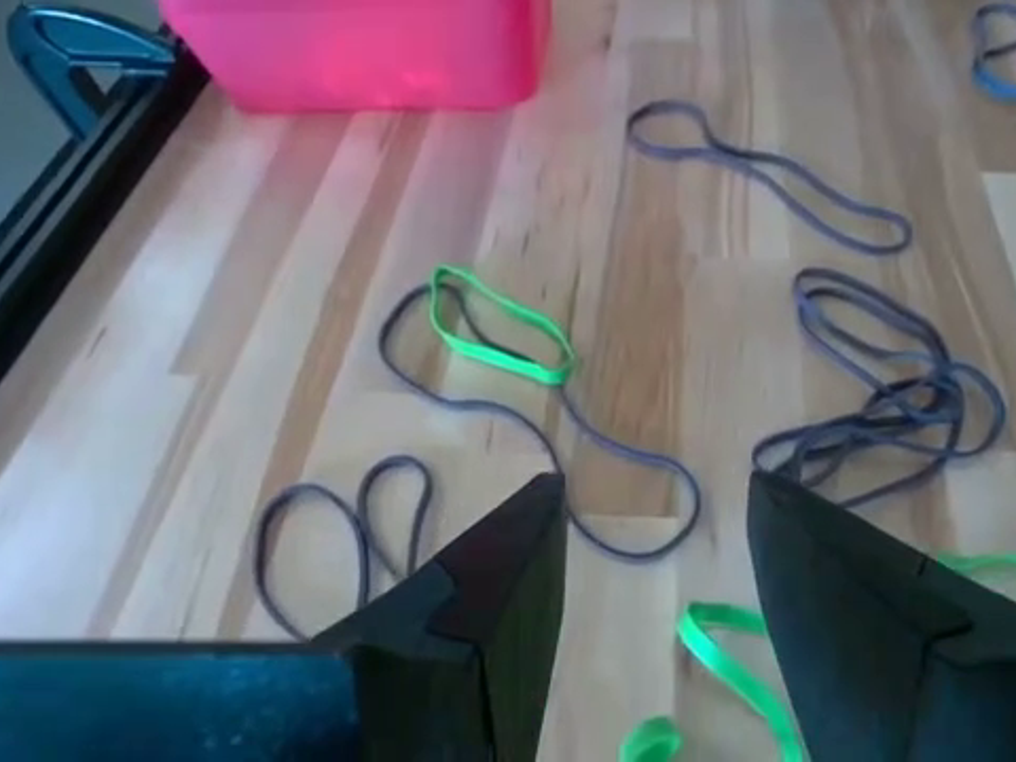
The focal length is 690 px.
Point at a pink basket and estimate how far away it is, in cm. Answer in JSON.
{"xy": [295, 53], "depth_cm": 34.1}
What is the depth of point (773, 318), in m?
0.268
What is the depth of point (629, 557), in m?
0.217
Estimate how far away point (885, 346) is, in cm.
25.7
